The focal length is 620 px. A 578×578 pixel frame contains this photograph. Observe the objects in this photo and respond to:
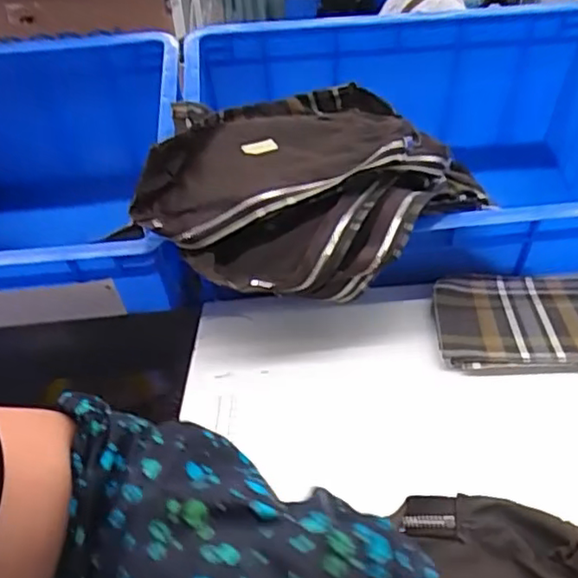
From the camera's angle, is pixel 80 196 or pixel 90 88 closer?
pixel 90 88

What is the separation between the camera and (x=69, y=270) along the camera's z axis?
597 mm

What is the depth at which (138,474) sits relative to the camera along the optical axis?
11.17 inches

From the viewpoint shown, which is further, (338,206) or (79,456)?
(338,206)

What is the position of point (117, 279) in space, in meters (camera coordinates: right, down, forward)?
(-0.162, -0.007, 0.606)

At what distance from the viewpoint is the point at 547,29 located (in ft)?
2.71

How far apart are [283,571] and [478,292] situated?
1.415 feet

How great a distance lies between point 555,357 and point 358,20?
500 millimetres

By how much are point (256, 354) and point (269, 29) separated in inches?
16.69

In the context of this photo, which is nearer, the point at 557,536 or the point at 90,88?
the point at 557,536

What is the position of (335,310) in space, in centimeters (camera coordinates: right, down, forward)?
(4.5, 2.2, 60.1)

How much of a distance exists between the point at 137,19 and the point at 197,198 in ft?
1.61

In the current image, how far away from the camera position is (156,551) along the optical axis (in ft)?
0.83

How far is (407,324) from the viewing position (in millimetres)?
567

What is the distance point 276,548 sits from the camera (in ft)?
0.72

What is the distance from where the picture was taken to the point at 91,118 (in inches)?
32.43

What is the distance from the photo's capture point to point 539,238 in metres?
0.62

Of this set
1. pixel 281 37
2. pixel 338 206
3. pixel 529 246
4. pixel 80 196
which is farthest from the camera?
pixel 80 196

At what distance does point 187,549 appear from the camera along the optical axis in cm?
25.4

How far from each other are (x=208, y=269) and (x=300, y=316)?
0.381 ft

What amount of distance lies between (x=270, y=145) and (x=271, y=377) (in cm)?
23.1

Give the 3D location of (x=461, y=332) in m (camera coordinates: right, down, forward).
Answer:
(0.151, 0.039, 0.537)

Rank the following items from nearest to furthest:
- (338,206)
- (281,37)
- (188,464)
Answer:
(188,464)
(338,206)
(281,37)
